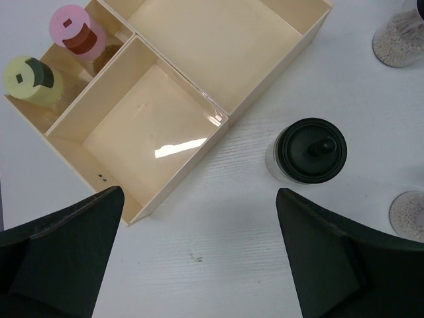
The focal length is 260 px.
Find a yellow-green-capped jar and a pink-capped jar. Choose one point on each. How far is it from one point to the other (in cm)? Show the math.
Yellow-green-capped jar: at (32, 79), depth ≈ 26.7 cm
Pink-capped jar: at (79, 30), depth ≈ 26.5 cm
Offset in the image plane ≈ 7.1 cm
Depth offset = 26.7 - 26.5 = 0.2 cm
Distance = sqrt(offset in the image plane^2 + depth offset^2) = sqrt(7.1^2 + 0.2^2) = 7.1 cm
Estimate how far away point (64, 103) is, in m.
0.31
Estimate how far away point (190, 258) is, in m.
0.35
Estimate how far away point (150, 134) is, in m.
0.36
